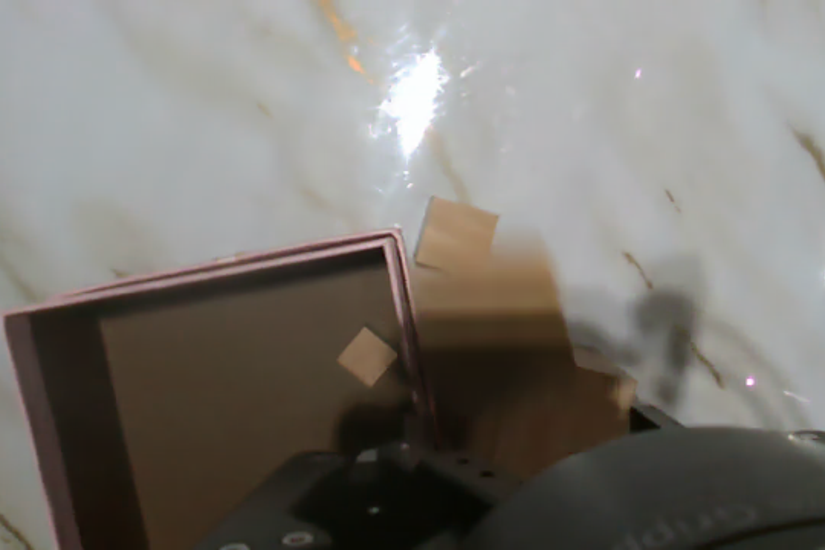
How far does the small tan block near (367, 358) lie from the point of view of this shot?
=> 12.0 inches
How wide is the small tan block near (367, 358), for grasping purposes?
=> 0.8 inches
